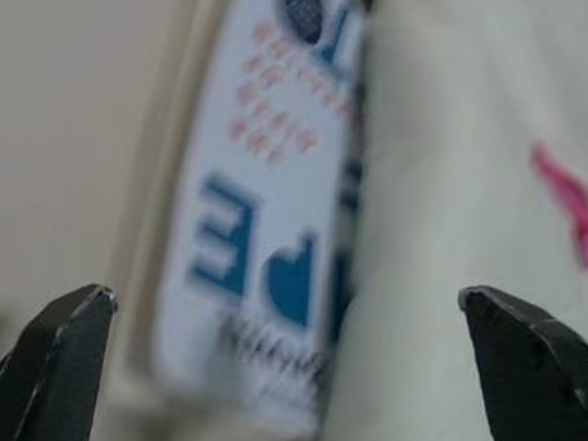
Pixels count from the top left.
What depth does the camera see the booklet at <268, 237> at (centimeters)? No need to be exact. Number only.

22

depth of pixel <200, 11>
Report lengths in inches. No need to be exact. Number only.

10

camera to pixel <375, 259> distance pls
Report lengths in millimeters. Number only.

232

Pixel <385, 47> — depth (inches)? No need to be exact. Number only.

12

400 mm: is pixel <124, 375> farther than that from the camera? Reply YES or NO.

NO

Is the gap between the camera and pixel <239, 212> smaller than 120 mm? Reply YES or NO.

NO

